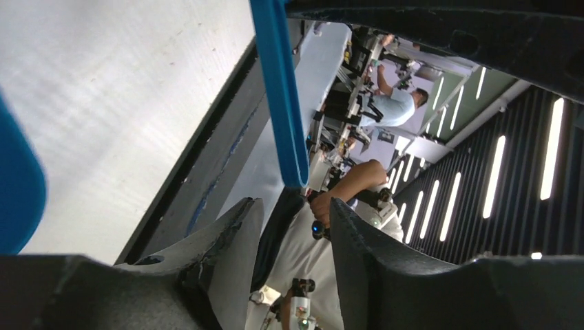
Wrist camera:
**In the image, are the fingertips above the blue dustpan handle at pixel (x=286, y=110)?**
Nope.

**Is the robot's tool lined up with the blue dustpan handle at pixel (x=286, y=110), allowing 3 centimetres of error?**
Nope.

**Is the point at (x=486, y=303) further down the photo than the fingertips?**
Yep.

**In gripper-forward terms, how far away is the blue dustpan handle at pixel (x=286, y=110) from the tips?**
1.3 centimetres.

